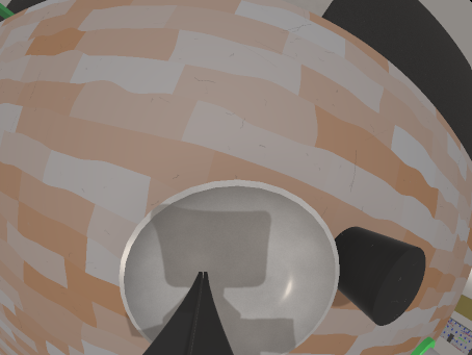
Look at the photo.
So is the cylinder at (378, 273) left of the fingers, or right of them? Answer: right
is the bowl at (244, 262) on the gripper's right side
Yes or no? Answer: yes
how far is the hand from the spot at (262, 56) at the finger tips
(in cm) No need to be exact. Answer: around 16 cm
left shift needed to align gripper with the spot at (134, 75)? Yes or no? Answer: yes
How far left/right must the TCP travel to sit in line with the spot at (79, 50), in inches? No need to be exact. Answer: left 4 in
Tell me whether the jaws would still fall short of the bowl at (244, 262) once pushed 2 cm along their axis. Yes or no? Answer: no
